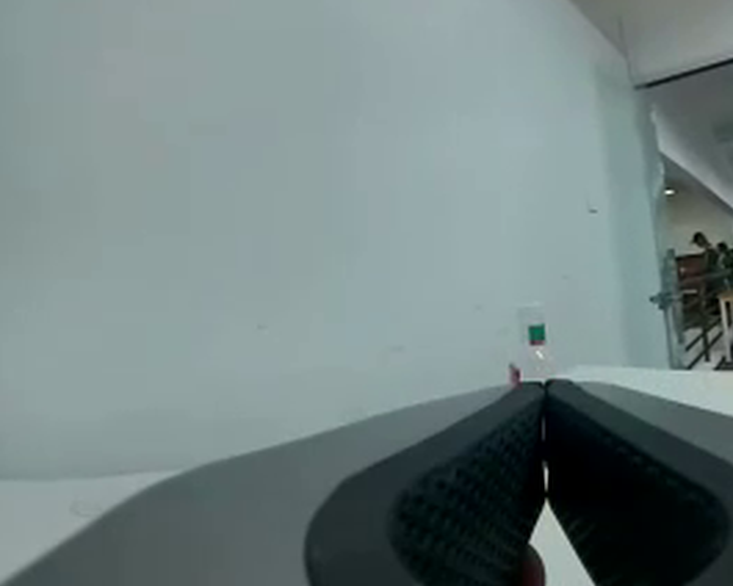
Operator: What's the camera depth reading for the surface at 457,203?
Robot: 103.4 centimetres.
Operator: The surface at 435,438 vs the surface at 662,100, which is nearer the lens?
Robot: The surface at 435,438.
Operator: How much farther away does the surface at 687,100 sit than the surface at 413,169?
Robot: 108.5 centimetres.
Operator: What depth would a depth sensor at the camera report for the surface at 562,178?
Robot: 135.3 centimetres.
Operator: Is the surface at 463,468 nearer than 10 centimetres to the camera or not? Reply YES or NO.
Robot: YES.
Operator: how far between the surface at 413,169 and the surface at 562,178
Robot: 72.3 centimetres.
